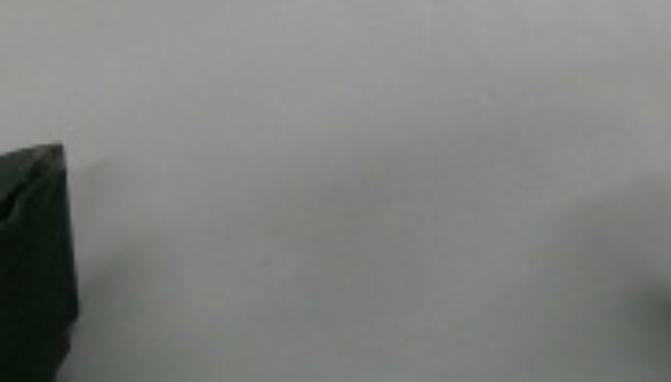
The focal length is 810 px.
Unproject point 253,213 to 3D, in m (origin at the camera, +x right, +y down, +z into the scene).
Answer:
(-0.012, 0.003, 0.119)

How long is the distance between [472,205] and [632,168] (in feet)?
0.084

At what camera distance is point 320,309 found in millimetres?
114

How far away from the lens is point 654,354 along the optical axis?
0.372ft

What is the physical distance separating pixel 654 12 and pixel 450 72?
3.7 centimetres

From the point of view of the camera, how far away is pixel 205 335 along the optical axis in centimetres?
11.2

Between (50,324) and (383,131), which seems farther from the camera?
(383,131)

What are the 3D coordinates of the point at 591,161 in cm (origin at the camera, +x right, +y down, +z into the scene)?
(3.9, -0.5, 12.4)

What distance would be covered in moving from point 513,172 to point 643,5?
1.54 inches

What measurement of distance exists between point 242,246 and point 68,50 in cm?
4.4

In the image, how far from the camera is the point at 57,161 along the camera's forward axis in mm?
89

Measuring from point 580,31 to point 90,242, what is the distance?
0.085 meters

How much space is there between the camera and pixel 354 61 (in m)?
0.129

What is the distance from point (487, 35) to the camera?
132mm

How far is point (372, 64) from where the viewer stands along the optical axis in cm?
12.9

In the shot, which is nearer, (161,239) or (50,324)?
(50,324)

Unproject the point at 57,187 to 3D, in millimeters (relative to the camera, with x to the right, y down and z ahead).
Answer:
(-31, 0, 88)

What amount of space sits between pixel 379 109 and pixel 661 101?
0.146 feet

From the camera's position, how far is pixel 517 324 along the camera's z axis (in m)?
0.114

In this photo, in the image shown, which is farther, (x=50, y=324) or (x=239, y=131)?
(x=239, y=131)

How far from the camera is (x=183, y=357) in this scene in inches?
4.35
